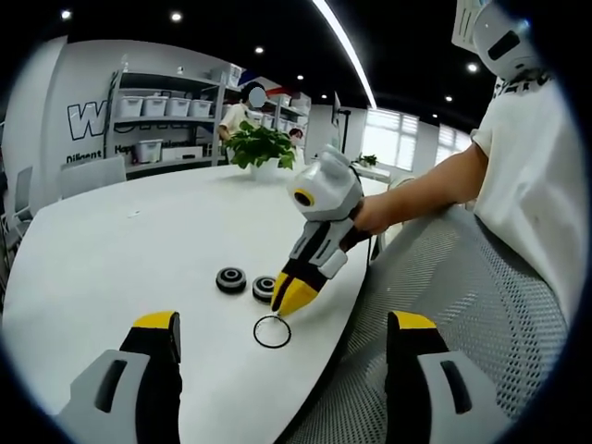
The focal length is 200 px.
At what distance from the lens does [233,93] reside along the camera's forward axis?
2444mm

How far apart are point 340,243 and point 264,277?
12.3 cm

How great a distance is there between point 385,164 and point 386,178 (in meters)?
2.303

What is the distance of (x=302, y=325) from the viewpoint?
22.5 cm

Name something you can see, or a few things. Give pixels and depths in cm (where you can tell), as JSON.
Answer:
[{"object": "potted plant", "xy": [260, 149], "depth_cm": 87.7}, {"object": "thin black rubber ring", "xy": [273, 331]}]

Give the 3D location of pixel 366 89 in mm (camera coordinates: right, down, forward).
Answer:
(1656, -3034, 3336)

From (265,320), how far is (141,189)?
2.687 feet

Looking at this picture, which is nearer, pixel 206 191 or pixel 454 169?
pixel 454 169

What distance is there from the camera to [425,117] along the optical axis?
13.350ft

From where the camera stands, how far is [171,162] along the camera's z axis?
1.956 m

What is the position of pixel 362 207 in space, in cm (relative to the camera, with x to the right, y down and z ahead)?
(8.9, -2.3, 23.8)

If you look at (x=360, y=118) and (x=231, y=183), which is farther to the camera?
(x=360, y=118)

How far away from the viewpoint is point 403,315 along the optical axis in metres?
0.090

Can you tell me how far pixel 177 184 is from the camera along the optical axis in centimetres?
76.8

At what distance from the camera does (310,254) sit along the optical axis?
9.62 inches

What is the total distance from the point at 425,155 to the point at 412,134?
2.423ft

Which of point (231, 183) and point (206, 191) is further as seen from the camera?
point (231, 183)

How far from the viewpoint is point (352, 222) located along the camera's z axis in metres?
0.214
